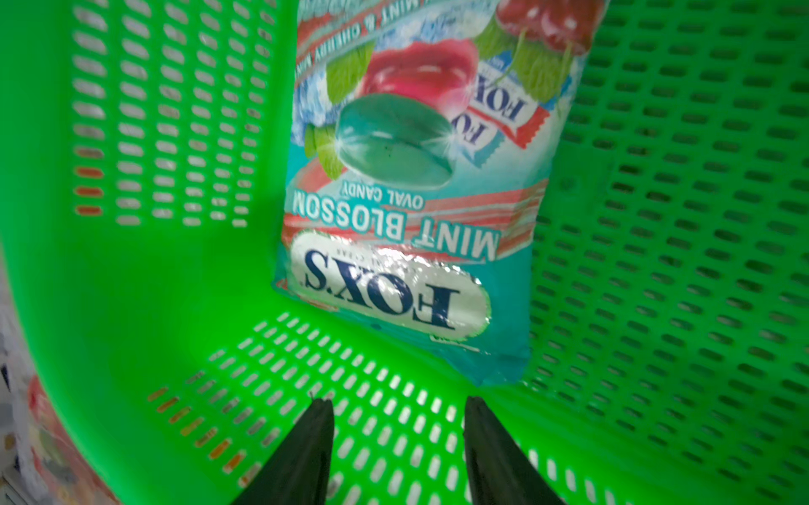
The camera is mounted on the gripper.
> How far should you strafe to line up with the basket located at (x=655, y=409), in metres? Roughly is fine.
right: 0.10 m
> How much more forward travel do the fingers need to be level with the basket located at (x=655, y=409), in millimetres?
15 mm
